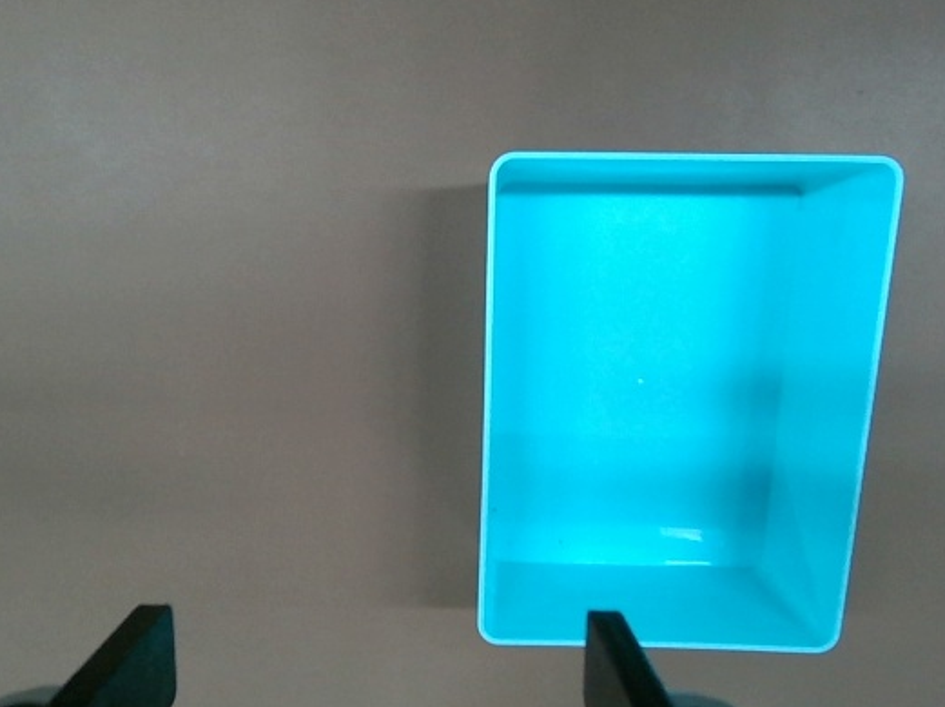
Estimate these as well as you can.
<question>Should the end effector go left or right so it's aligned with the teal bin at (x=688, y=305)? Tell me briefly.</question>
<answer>I'm going with right.</answer>
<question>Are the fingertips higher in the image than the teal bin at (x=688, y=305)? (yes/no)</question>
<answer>No.</answer>
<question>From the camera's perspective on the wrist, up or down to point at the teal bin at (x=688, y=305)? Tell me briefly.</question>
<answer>Needs to go up.</answer>
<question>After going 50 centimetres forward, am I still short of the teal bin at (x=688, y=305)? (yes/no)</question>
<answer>no</answer>
